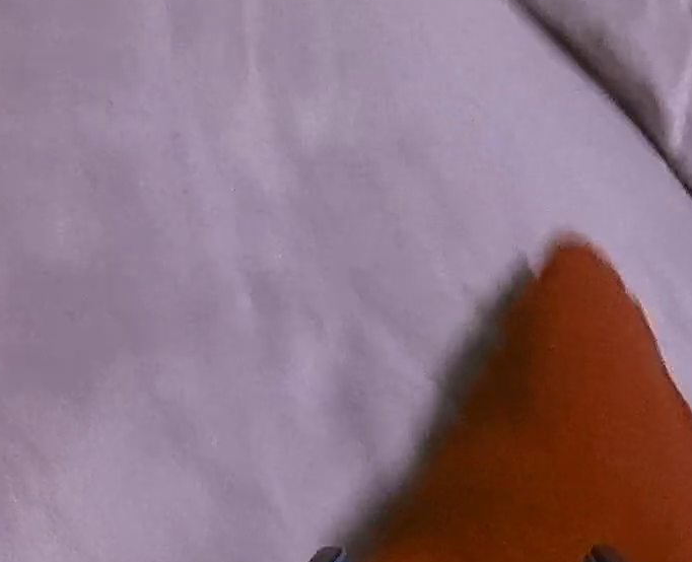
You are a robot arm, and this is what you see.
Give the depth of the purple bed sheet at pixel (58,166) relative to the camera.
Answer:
roughly 23.8 centimetres
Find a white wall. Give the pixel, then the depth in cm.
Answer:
I can't tell, because I don't see any white wall.
